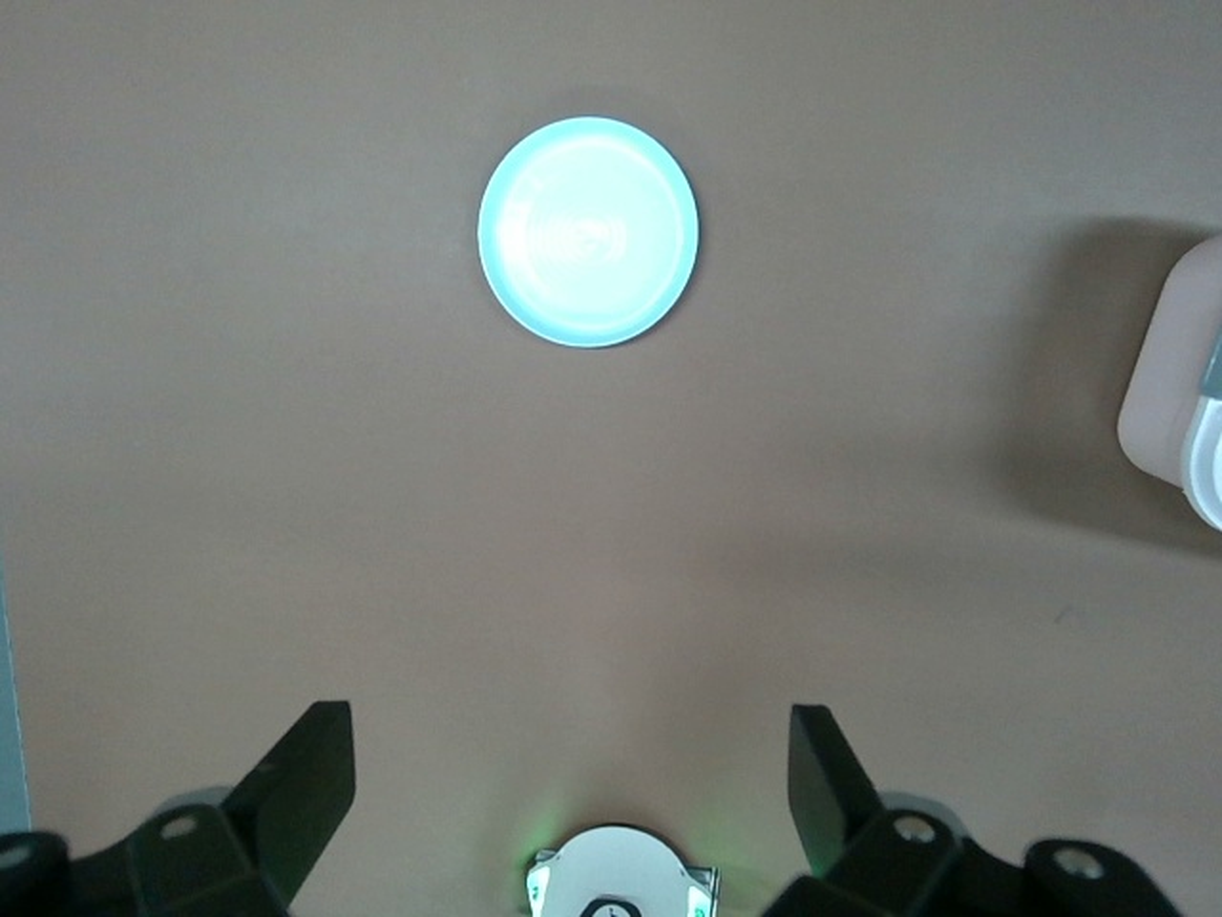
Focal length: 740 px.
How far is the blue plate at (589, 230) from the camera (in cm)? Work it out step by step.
True size ~ 18.4 cm
Edge pixels: (588, 117), (588, 346)
Size in the image = 346 - 117 = 229 px
Distance = focal length * true size / size in the image = 740 * 18.4 / 229 = 59.5 cm
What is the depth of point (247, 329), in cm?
67.6
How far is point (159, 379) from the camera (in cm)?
69.4
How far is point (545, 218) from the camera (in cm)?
62.4
